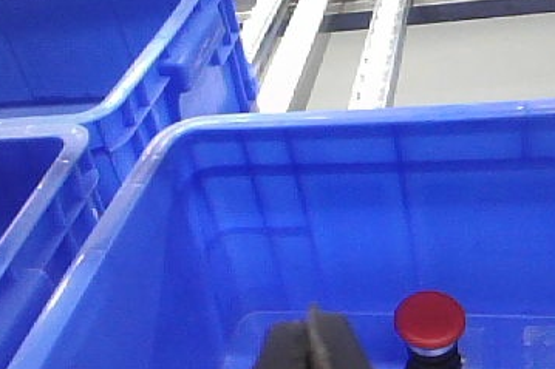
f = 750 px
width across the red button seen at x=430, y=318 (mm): 37
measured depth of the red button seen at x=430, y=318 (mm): 404
